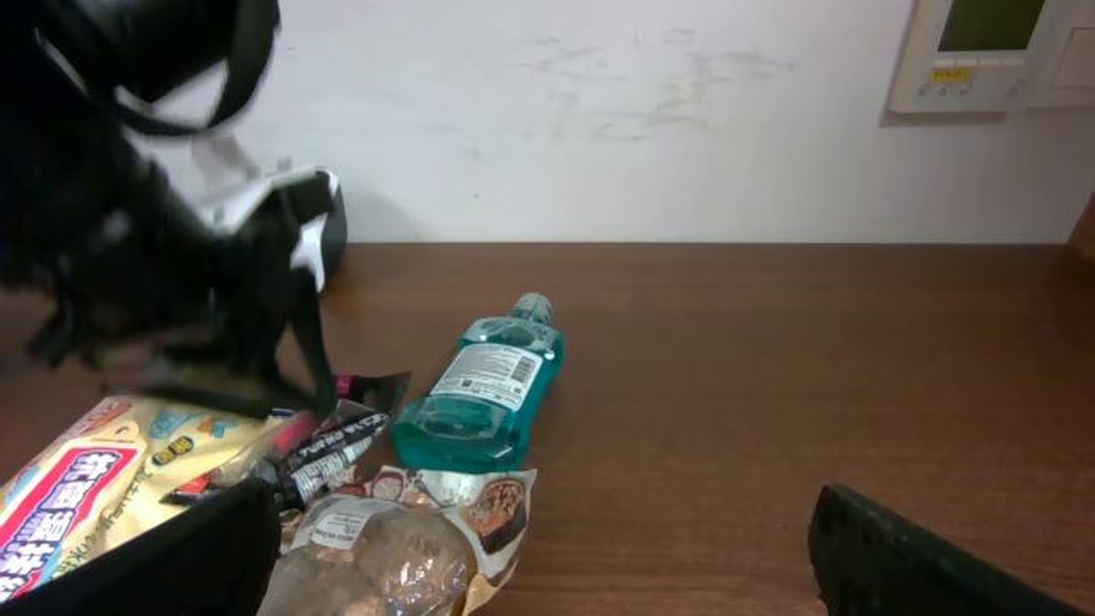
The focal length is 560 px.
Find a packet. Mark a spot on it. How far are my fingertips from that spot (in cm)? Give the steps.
Where the fingertips would meet: at (541, 510), depth ~ 9.5 cm
Packet: at (404, 546), depth ~ 24.4 cm
Ahead = object depth - fingertip depth = 24.4 - 9.5 = 14.9 cm
Right of the fingertips ~ -6.1 cm
Down from the fingertips ~ 7.1 cm
Distance = sqrt(ahead**2 + right**2 + down**2) = sqrt(14.9**2 + (-6.1)**2 + 7.1**2) = 17.6 cm
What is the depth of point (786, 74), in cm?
54.0
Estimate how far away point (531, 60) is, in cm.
54.1
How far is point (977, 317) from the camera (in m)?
0.48
